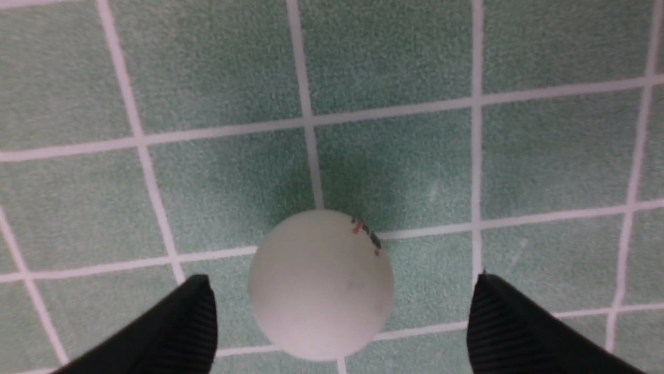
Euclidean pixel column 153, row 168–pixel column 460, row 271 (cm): 10.6
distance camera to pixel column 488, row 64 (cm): 13.7
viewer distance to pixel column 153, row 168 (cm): 14.3
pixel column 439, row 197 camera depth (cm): 15.1
